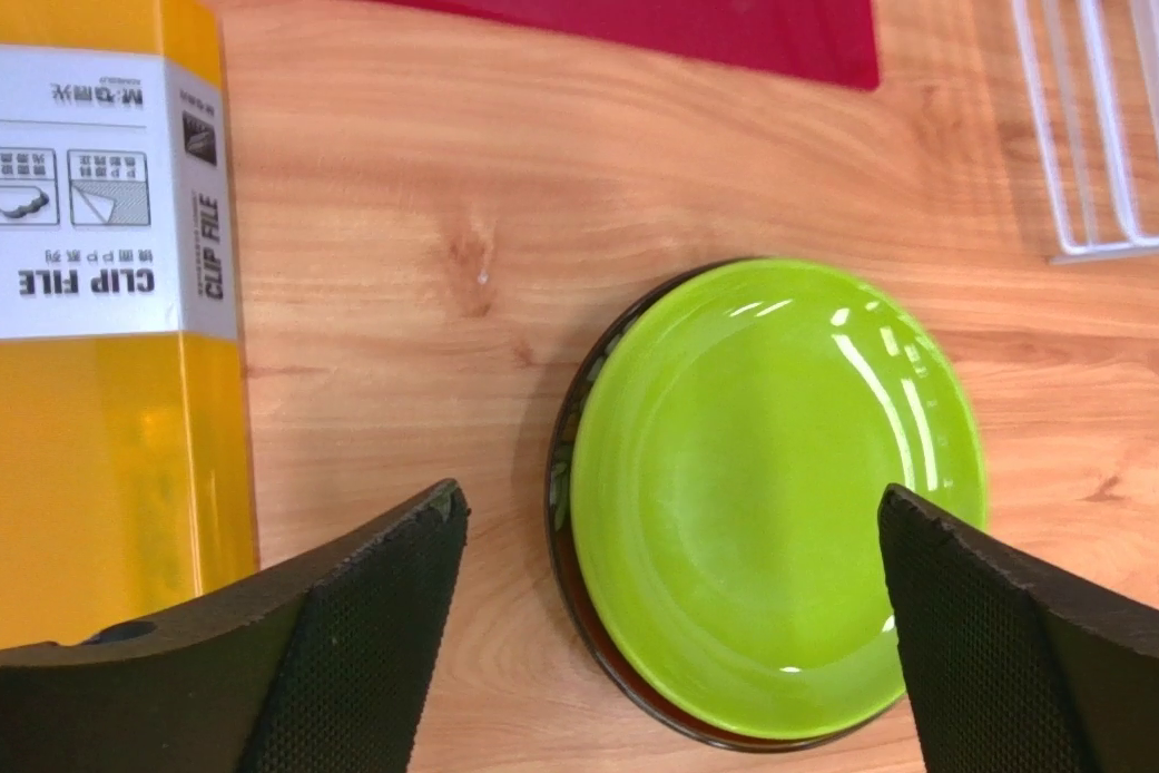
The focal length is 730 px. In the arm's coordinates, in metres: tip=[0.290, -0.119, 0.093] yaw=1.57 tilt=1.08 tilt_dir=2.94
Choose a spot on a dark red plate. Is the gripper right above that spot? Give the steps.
Dark red plate: at (563, 518)
Where the gripper would land: (595, 506)
Offset right in the image ≈ -0.008 m
Offset up in the image ≈ -0.004 m
Image right, in the arm's axes = (cos(yaw), sin(yaw)) = (cos(1.57), sin(1.57)) = (0.001, 1.000)
Image up, in the arm's axes = (-sin(yaw), cos(yaw)) = (-1.000, 0.001)
Move = offset right · image right + offset up · image up = -0.008 · (0.001, 1.000) + (-0.004) · (-1.000, 0.001) = (0.004, -0.008) m
Goal = tip + move = (0.290, -0.119) + (0.004, -0.008) = (0.294, -0.127) m
Distance to move = √(0.004² + (-0.008)²) = 0.009 m
Lined up (within 0.02 m)? 0.009 < 0.02, so yes
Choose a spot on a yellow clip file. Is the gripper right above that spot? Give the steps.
Yellow clip file: at (85, 334)
Where the gripper would land: (595, 506)
Offset right in the image ≈ -0.126 m
Offset up in the image ≈ 0.037 m
Image right, in the arm's axes = (cos(yaw), sin(yaw)) = (cos(1.57), sin(1.57)) = (0.001, 1.000)
Image up, in the arm's axes = (-sin(yaw), cos(yaw)) = (-1.000, 0.001)
Move = offset right · image right + offset up · image up = -0.126 · (0.001, 1.000) + 0.037 · (-1.000, 0.001) = (-0.037, -0.126) m
Goal = tip + move = (0.290, -0.119) + (-0.037, -0.126) = (0.253, -0.245) m
Distance to move = √((-0.037)² + (-0.126)²) = 0.131 m
Lined up (within 0.02 m)? 0.131 ≥ 0.02, so no
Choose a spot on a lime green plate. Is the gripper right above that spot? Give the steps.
Lime green plate: at (770, 502)
Where the gripper would land: (595, 506)
Offset right in the image ≈ 0.065 m
Offset up in the image ≈ 0.003 m
Image right, in the arm's axes = (cos(yaw), sin(yaw)) = (cos(1.57), sin(1.57)) = (0.001, 1.000)
Image up, in the arm's axes = (-sin(yaw), cos(yaw)) = (-1.000, 0.001)
Move = offset right · image right + offset up · image up = 0.065 · (0.001, 1.000) + 0.003 · (-1.000, 0.001) = (-0.003, 0.065) m
Goal = tip + move = (0.290, -0.119) + (-0.003, 0.065) = (0.287, -0.054) m
Distance to move = √((-0.003)² + 0.065²) = 0.065 m
Lined up (within 0.02 m)? 0.065 ≥ 0.02, so no
